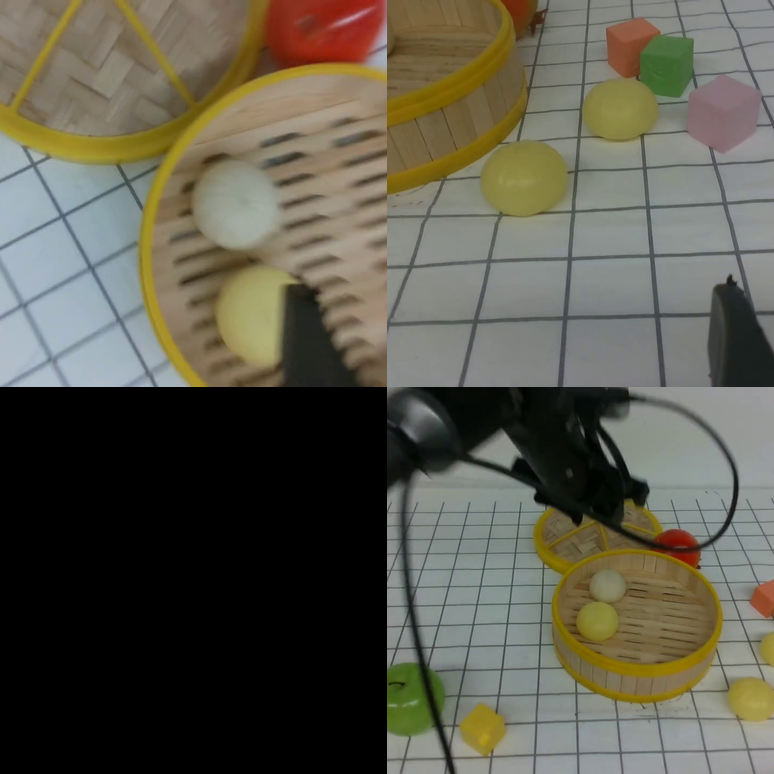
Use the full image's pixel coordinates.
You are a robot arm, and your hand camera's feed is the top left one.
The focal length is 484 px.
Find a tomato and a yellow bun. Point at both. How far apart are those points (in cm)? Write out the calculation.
Tomato: at (323, 27), depth ≈ 27.5 cm
Yellow bun: at (249, 317), depth ≈ 25.8 cm
Offset in the image plane ≈ 16.6 cm
Depth offset = 27.5 − 25.8 = 1.7 cm
Total distance = √(offset in the image plane² + depth offset²) = √(16.6² + 1.7²) = 16.7 cm
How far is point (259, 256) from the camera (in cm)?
29.9
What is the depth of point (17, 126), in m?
0.29
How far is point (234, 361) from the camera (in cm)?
28.8
